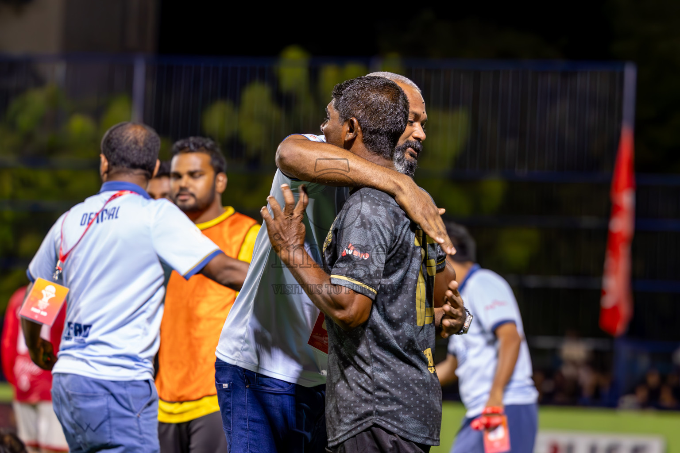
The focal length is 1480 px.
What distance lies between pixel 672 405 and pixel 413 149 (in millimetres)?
13704

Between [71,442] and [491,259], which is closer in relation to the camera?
[71,442]

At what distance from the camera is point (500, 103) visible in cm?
2087

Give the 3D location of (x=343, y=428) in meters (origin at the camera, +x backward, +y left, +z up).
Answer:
(-4.27, -0.01, -0.59)

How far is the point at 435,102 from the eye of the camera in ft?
68.6

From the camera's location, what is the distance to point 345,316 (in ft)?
13.5

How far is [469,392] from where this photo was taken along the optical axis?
30.8 ft

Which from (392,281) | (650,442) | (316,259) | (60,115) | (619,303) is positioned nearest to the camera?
(392,281)

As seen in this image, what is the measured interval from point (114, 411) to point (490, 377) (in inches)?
151

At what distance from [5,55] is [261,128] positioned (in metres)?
5.54

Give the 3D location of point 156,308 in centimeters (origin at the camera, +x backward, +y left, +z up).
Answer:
(-622, 78, -35)

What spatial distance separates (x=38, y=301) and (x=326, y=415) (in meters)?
2.13

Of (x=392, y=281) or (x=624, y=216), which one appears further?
(x=624, y=216)

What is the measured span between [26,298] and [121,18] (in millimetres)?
25631

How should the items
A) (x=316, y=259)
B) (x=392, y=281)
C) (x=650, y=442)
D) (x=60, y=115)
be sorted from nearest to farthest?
(x=392, y=281) < (x=316, y=259) < (x=650, y=442) < (x=60, y=115)

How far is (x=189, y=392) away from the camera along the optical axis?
731 centimetres

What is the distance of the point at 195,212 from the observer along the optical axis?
8.27m

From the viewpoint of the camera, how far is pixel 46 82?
75.3ft

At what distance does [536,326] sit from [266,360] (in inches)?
591

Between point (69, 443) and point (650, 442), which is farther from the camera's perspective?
point (650, 442)

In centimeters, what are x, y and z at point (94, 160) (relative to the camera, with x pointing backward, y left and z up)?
(-2212, 369, 99)

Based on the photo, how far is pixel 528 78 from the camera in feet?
67.2

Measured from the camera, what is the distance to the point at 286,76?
21.5 metres
